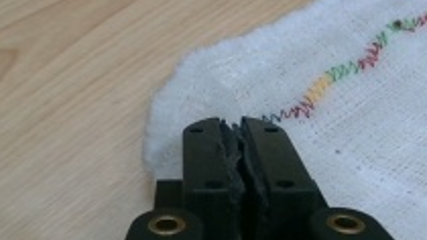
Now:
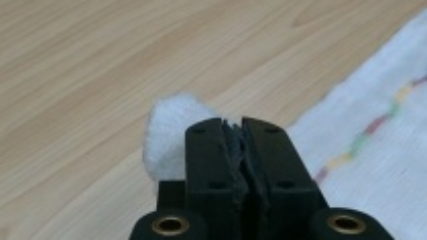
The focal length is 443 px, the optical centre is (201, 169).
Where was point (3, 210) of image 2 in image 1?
[10, 30]
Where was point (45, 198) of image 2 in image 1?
[66, 19]
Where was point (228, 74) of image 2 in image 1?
out of view
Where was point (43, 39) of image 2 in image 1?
out of view
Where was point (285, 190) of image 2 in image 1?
on the gripper
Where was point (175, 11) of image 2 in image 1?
out of view
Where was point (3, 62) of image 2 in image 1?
out of view
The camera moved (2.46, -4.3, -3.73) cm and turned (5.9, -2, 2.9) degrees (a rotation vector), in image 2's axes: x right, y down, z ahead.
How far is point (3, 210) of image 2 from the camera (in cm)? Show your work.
Same point in image 1: (10, 30)
Lens distortion: small
Without the rotation = (10, 30) rotated by (-5.9, 2, -2.9) degrees = (27, 89)
Disparity in y = 89 − 210 = -121 px
Pixels from centre = 89 − 169 = -80 px
Depth = (focal length × move down − pixels from centre × move ahead) / disparity = (443 × (-4.3) − (-80) × (-3.73)) / (-121) = (-1904.9 − 298.4) / (-121) = -2203.3 / (-121) = 18.2 cm
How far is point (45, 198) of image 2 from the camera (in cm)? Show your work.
Same point in image 1: (66, 19)
Lens distortion: small
Without the rotation = (66, 19) rotated by (-5.9, 2, -2.9) degrees = (80, 76)
Disparity in y = 76 − 198 = -122 px
Pixels from centre = 76 − 169 = -93 px
Depth = (focal length × move down − pixels from centre × move ahead) / disparity = (443 × (-4.3) − (-93) × (-3.73)) / (-122) = (-1904.9 − 346.89) / (-122) = -2251.79 / (-122) = 18.5 cm
